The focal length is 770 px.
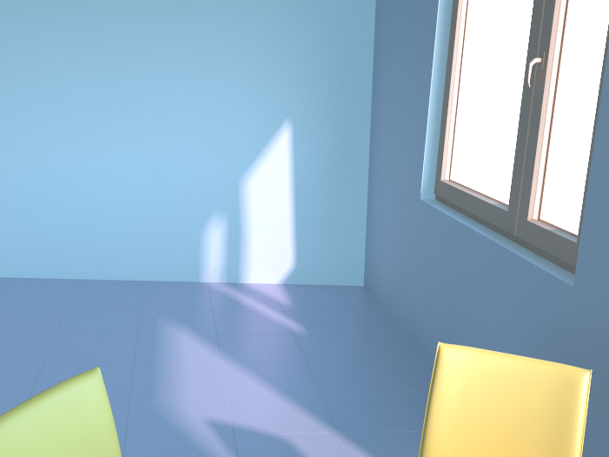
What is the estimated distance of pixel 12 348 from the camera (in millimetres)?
3451

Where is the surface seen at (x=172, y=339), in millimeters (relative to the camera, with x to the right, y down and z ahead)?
(-639, 536, 3692)

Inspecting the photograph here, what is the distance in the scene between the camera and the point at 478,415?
70.4 inches

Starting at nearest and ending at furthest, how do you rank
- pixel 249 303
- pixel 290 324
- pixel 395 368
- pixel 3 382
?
pixel 3 382
pixel 395 368
pixel 290 324
pixel 249 303

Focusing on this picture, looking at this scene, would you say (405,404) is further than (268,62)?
No

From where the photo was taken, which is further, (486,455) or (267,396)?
(267,396)

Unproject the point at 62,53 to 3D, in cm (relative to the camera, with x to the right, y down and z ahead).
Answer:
(-138, -100, 437)

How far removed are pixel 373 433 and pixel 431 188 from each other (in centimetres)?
137

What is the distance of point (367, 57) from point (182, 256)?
1637 mm

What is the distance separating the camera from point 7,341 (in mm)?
3540

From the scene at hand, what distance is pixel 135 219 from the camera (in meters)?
4.54

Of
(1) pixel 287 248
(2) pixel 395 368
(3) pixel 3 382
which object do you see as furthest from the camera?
(1) pixel 287 248

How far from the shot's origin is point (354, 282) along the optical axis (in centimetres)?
479

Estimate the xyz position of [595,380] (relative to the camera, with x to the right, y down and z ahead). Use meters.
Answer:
(0.83, 0.43, 2.22)

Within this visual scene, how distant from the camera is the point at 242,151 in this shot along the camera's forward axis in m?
4.60

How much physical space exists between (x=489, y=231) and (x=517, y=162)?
346 millimetres

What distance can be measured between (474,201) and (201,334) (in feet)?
4.83

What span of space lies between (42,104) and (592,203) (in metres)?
3.21

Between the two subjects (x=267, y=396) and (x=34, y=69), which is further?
(x=34, y=69)

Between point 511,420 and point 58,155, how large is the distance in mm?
3367

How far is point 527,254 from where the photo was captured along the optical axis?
2.73 metres

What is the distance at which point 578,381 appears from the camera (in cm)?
172

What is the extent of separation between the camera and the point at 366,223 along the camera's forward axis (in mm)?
4766
